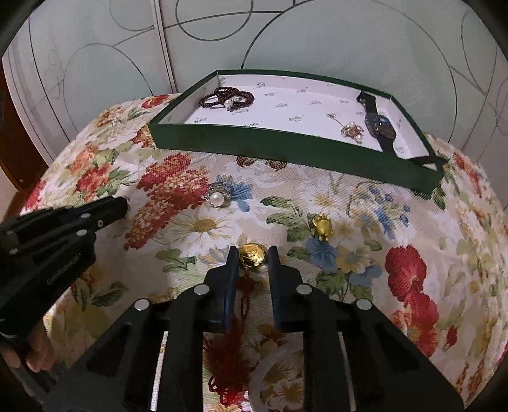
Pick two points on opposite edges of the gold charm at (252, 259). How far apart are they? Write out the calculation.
Actual span ≈ 1.7 cm
Edges: (252, 243), (252, 269)
Apparent span = 269 - 243 = 26 px
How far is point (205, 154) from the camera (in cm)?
19.3
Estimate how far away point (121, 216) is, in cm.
13.6
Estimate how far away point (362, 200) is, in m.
0.153
